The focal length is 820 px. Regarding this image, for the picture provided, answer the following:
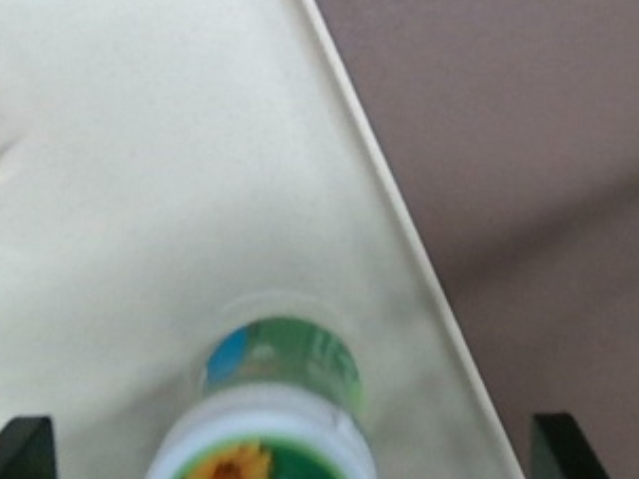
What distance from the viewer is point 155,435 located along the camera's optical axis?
272mm

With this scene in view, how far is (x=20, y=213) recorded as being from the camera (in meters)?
0.26

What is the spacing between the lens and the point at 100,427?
0.893 ft

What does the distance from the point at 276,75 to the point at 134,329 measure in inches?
3.63

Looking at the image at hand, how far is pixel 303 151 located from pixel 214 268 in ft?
0.15

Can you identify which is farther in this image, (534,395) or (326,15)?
(534,395)

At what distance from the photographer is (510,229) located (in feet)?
0.85

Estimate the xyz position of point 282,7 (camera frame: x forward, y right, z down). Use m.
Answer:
(0.246, -0.011, -0.072)

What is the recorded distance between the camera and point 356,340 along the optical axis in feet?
0.87

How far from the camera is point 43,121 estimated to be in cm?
25.5

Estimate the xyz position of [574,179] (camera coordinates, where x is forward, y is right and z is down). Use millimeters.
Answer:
(256, 81, -19)

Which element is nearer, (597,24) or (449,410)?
(597,24)

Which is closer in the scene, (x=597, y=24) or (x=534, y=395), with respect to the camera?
(x=597, y=24)

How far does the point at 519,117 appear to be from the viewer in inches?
9.94

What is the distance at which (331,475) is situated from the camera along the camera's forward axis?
18.3cm

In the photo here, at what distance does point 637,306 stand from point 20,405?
201mm

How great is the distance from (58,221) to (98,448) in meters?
0.07

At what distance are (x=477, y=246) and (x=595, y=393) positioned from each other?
6.2 cm

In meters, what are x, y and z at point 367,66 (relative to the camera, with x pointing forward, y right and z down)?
(0.251, 0.015, -0.054)

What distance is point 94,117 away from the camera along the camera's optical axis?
25.4cm

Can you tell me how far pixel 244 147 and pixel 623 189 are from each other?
0.12 m
